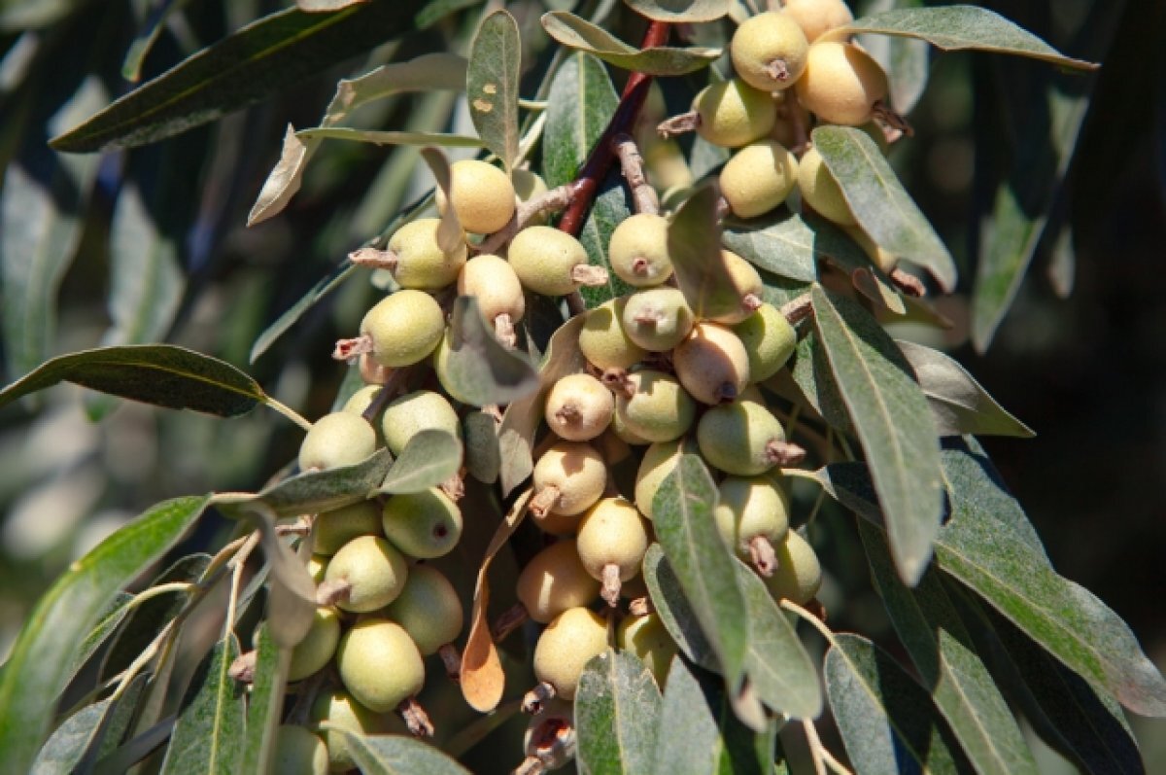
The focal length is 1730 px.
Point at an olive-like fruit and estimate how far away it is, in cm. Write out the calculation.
Pixel: (569, 649)
Edges: (548, 683), (591, 612)
Apparent span = √((591 − 548)² + (683 − 612)²) = 83 px
Real span ≈ 1.3 cm
Depth = focal length × real span ÷ apparent span = 1730 × 1.3 ÷ 83 = 27.1 cm
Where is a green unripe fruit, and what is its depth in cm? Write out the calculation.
Pixel: (380, 664)
Edges: (356, 623), (401, 700)
Apparent span = √((401 − 356)² + (700 − 623)²) = 89 px
Real span ≈ 1.4 cm
Depth = focal length × real span ÷ apparent span = 1730 × 1.4 ÷ 89 = 27.2 cm
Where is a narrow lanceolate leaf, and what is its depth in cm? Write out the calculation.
Pixel: (886, 426)
Edges: (818, 286), (926, 566)
Apparent span = √((926 − 818)² + (566 − 286)²) = 300 px
Real span ≈ 4.4 cm
Depth = focal length × real span ÷ apparent span = 1730 × 4.4 ÷ 300 = 25.4 cm
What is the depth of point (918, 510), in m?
0.244
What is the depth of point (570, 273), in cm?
28.0
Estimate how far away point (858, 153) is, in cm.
28.5
